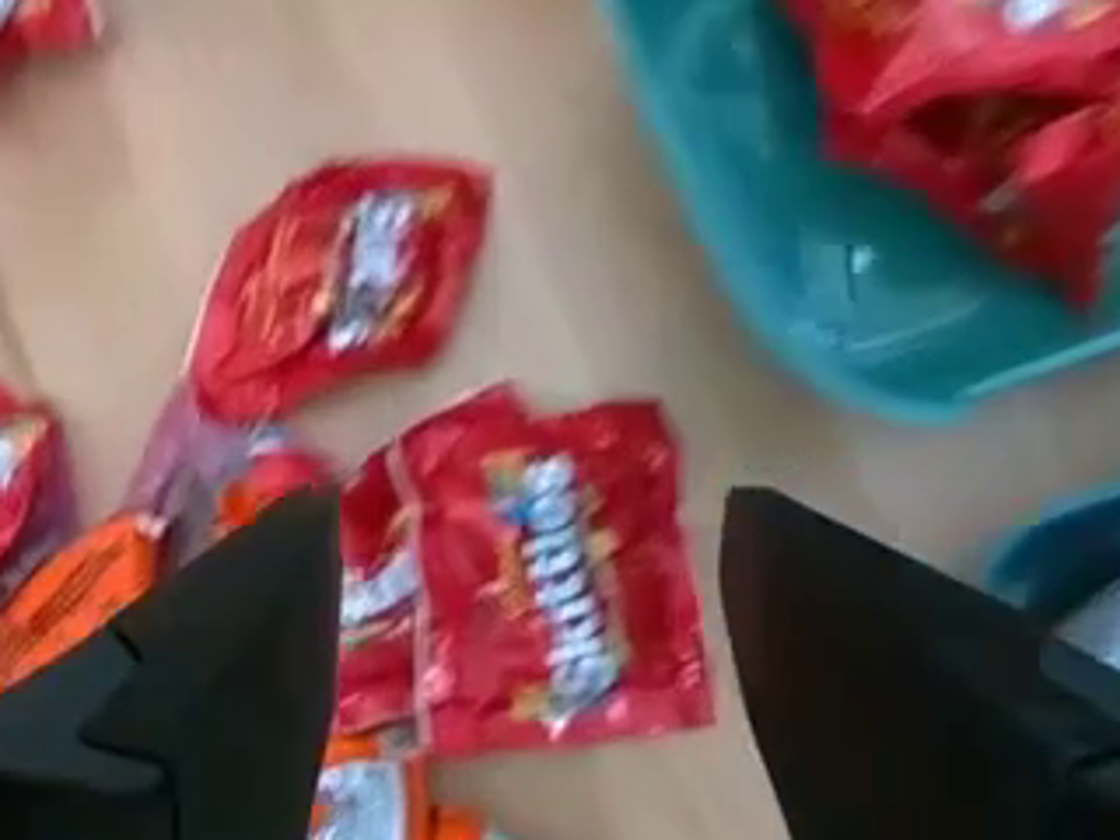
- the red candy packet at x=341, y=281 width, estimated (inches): 2
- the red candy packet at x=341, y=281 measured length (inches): 3
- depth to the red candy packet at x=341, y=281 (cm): 28
